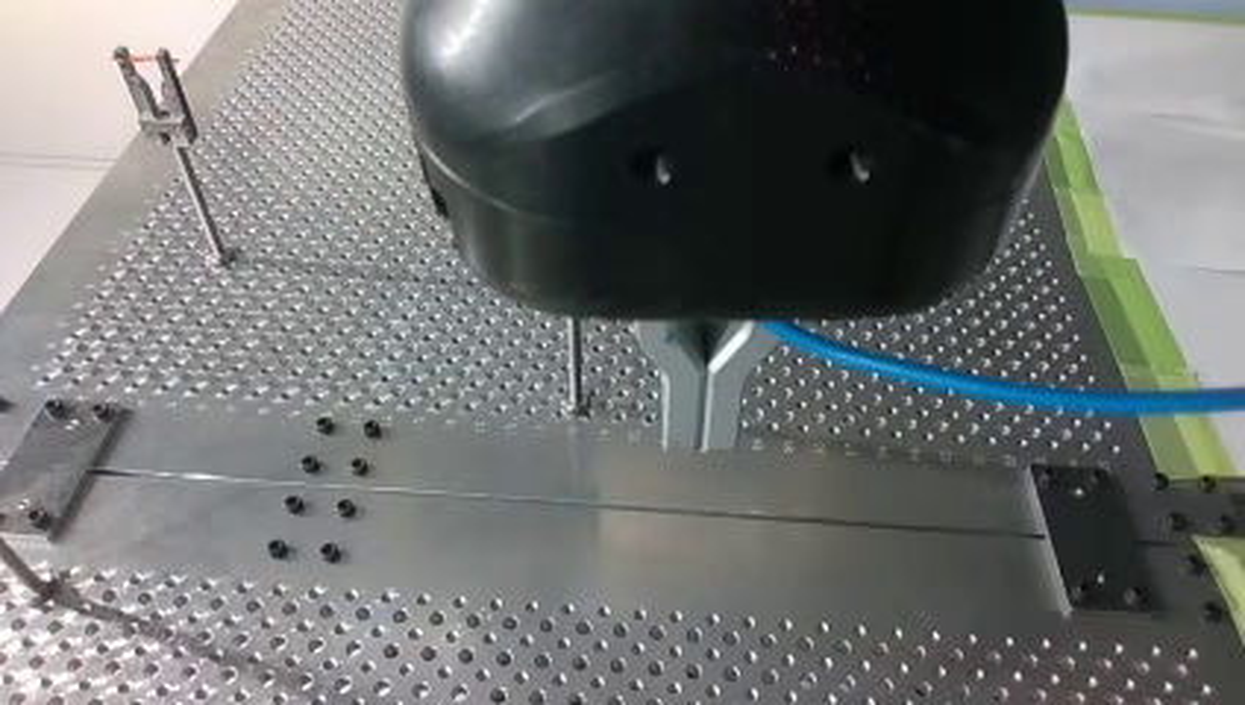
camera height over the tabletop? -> 17.9 in
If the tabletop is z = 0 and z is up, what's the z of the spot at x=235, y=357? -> 0.0 in
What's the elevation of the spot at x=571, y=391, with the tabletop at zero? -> 0.6 in
